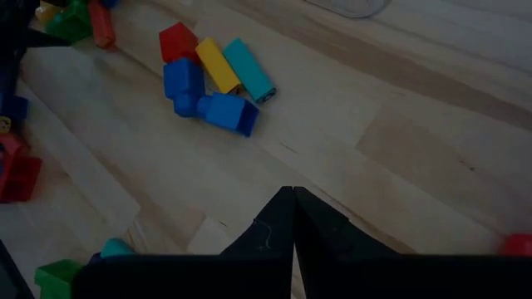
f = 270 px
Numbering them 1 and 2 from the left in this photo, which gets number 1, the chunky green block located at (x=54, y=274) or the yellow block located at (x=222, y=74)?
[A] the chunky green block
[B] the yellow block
[A]
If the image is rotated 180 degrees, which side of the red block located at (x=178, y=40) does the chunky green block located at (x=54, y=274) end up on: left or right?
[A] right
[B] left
[A]
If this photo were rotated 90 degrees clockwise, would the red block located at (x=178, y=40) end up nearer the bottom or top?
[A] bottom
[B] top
[B]
